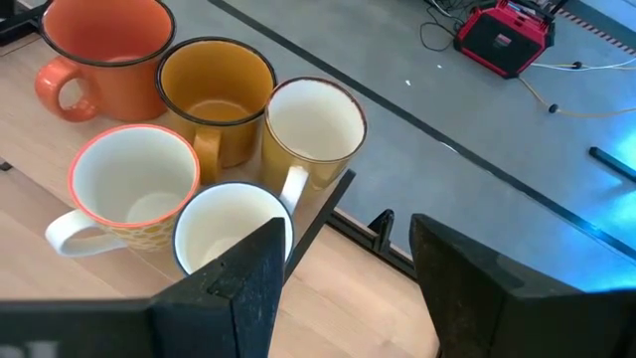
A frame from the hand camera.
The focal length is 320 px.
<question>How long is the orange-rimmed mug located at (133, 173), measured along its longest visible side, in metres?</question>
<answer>It's 0.112 metres long.</answer>
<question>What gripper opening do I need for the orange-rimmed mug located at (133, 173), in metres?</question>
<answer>Maybe 0.078 metres.</answer>
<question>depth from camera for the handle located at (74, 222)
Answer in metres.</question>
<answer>It's about 0.219 metres away.</answer>
